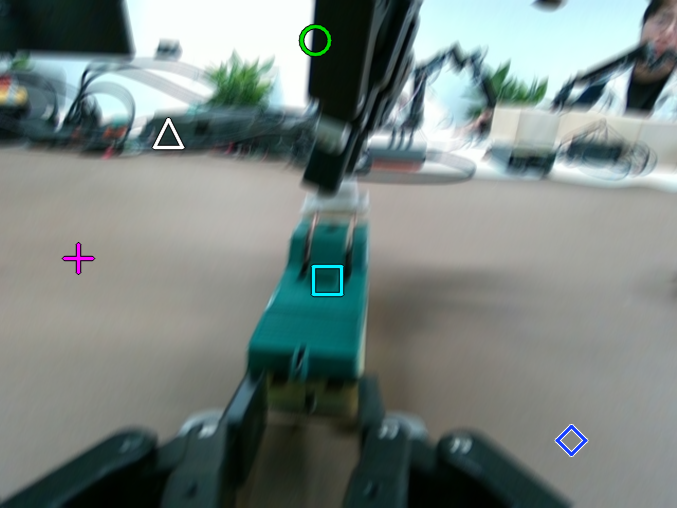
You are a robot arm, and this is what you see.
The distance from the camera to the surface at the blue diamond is 6 inches.
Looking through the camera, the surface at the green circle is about 8 inches away.
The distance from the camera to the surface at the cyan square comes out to 8 inches.
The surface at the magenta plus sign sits 11 inches from the camera.
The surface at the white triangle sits 30 inches from the camera.
